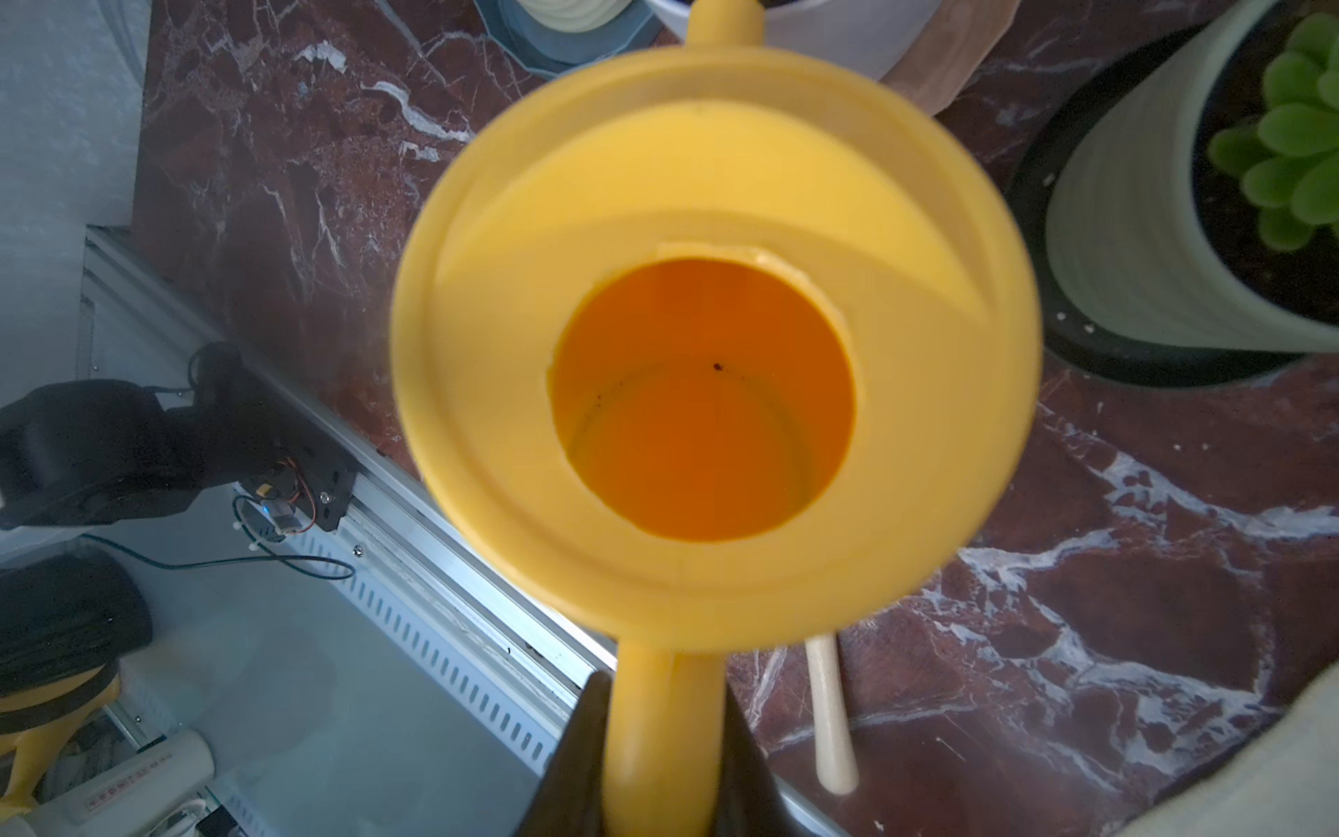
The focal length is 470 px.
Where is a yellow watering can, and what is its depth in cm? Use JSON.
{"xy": [830, 309], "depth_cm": 6.6}
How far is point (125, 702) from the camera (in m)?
0.61
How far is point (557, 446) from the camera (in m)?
0.06
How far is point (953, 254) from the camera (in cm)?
6.6
